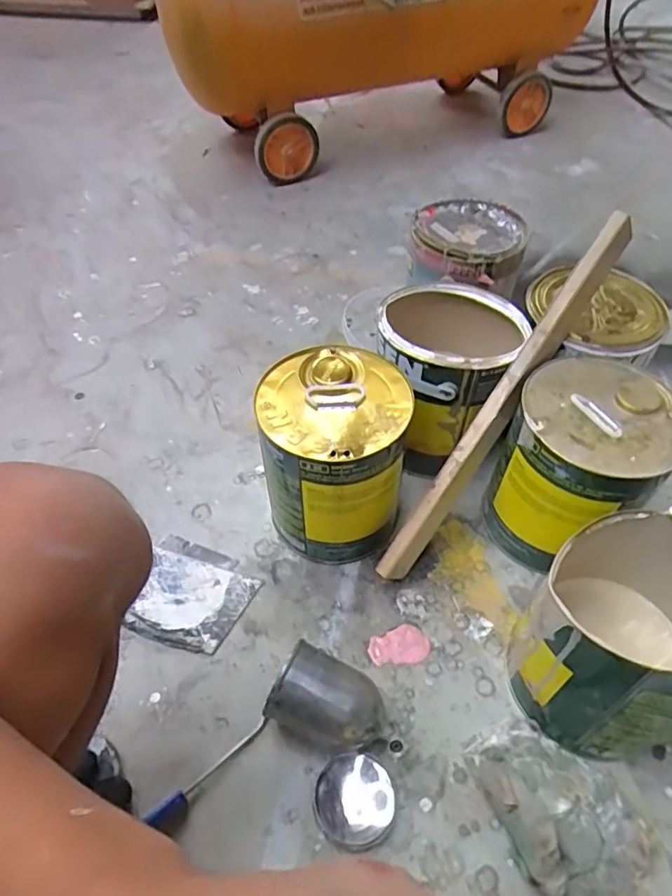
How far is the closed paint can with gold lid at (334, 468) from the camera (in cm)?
64.8
